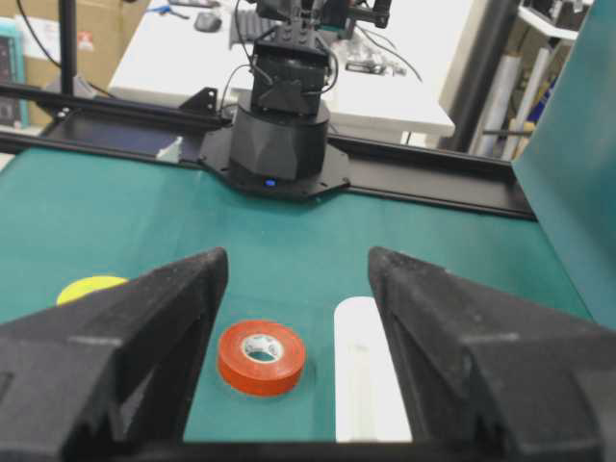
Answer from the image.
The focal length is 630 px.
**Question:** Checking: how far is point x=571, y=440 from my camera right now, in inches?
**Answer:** 3.0in

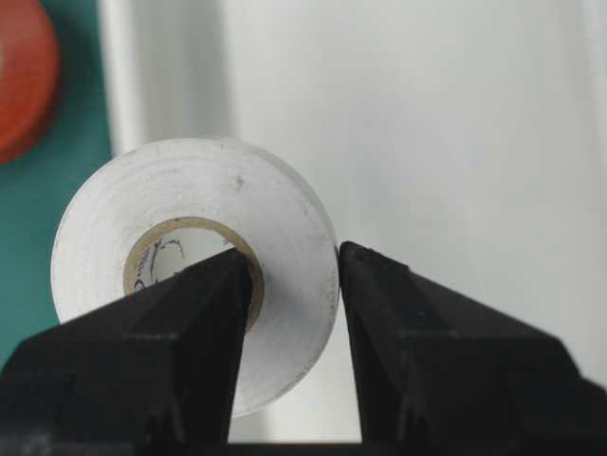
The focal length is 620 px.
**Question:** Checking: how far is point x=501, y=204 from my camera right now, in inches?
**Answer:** 10.3in

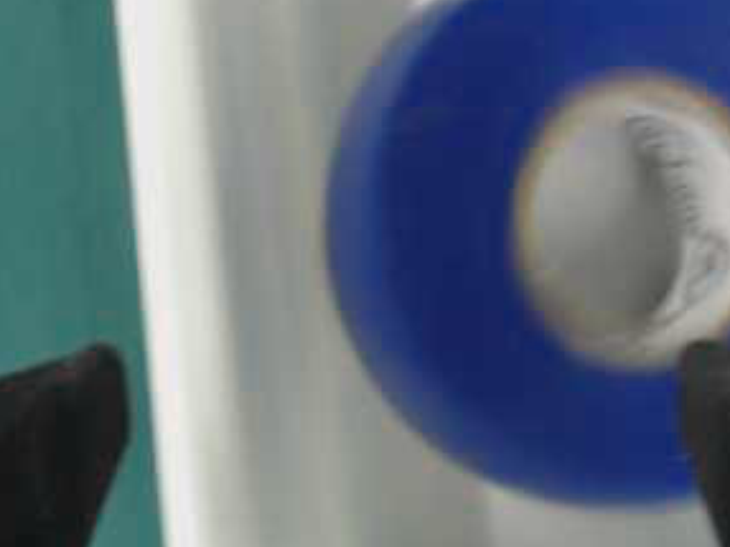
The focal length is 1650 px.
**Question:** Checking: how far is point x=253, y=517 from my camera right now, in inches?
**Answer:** 7.6in

